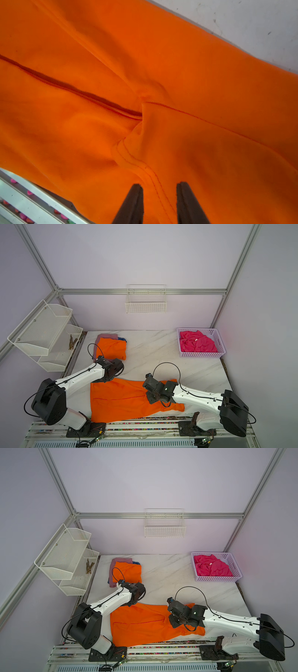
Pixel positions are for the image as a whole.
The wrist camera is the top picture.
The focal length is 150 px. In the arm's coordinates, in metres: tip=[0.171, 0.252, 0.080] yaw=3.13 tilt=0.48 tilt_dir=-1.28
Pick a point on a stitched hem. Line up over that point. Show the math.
Stitched hem: pixel (150, 171)
Where the gripper would land: (167, 162)
Error right in the picture ~ -0.016 m
Error up in the picture ~ -0.009 m
Picture right, in the arm's axes = (cos(yaw), sin(yaw)) = (cos(3.13), sin(3.13)) = (-1.000, 0.012)
Picture up, in the arm's axes = (-sin(yaw), cos(yaw)) = (-0.012, -1.000)
Move = error right * picture right + error up * picture up = -0.016 * (-1.000, 0.012) + (-0.009) * (-0.012, -1.000) = (0.016, 0.009) m
New position = tip + move = (0.171, 0.252) + (0.016, 0.009) = (0.187, 0.261) m
Distance to move = sqrt(0.016**2 + 0.009**2) = 0.018 m
Lined up to begin with (within 0.02 m)? 0.018 < 0.02, so yes
